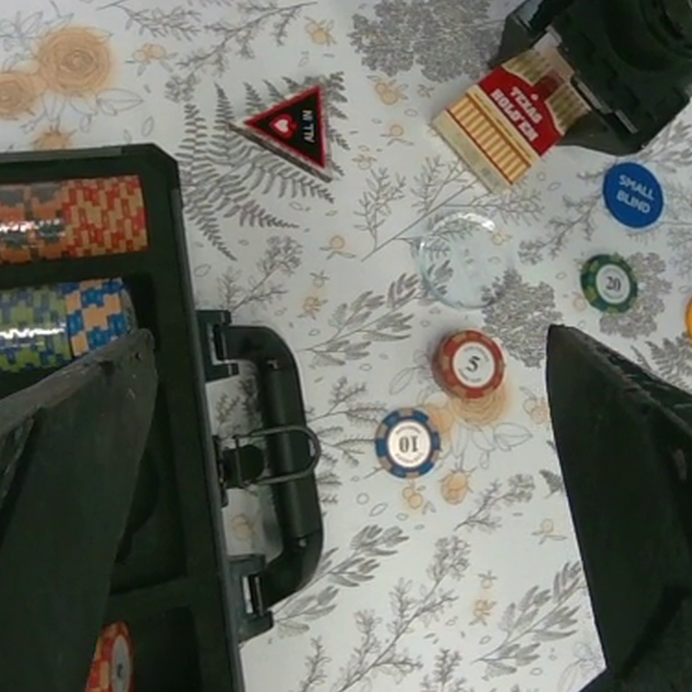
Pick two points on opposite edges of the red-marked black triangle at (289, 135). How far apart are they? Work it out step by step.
True span ≈ 4.6 cm
Opposite edges: (253, 139), (326, 132)
Apparent span = √((326 − 253)² + (139 − 132)²) = 73 px
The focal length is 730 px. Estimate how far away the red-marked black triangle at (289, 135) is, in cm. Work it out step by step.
Depth = focal length × true span ÷ apparent span = 730 × 4.6 ÷ 73 = 46.0 cm
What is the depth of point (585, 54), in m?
0.406
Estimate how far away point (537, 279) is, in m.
0.479
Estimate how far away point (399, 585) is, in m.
0.407
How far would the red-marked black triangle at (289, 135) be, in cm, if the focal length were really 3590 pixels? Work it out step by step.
Depth = focal length × true span ÷ apparent span = 3590 × 4.6 ÷ 73 = 226.2 cm
